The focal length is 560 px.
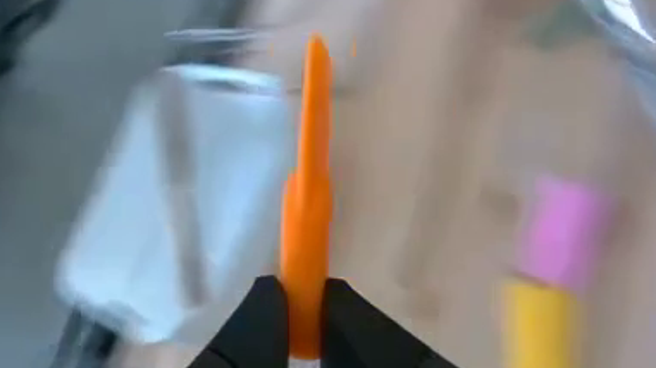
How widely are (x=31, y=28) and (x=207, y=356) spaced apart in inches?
118.16

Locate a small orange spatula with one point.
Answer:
(305, 202)

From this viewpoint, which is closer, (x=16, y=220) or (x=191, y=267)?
(x=191, y=267)

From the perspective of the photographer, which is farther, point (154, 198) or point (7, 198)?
point (7, 198)

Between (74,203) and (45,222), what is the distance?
0.16m

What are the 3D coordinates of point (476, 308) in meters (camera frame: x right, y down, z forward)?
(0.088, 0.076, 0.349)

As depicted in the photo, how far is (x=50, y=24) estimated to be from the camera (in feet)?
8.23

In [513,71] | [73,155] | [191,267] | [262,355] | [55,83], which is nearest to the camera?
[262,355]

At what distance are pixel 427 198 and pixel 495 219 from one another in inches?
1.83

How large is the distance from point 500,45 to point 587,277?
0.17 metres

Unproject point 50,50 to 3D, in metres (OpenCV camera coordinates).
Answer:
(-1.267, -0.614, 2.423)

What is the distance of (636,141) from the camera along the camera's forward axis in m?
0.35

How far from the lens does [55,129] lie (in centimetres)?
217.9

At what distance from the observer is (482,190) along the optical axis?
0.38 m

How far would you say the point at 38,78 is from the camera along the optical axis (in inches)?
93.95

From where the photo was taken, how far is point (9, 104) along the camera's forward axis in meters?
2.43

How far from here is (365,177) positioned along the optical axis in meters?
0.42

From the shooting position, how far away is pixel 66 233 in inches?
75.54
